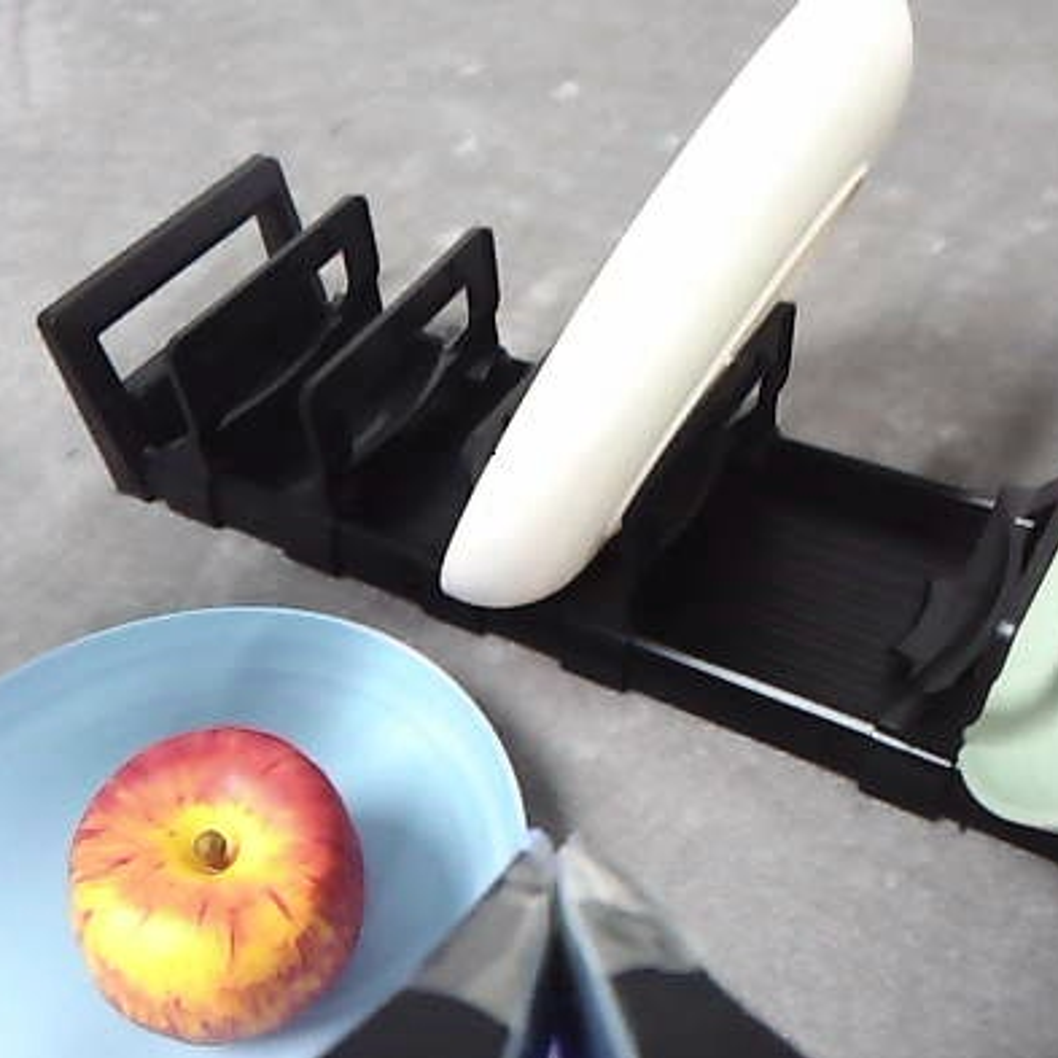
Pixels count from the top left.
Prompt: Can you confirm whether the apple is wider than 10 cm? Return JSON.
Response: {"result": false}

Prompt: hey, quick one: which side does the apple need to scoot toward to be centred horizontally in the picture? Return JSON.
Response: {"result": "right"}

